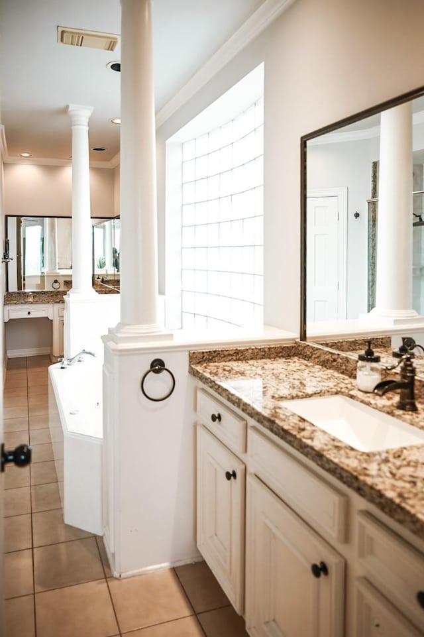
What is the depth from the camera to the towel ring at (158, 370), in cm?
217.6
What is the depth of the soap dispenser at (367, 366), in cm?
179.5
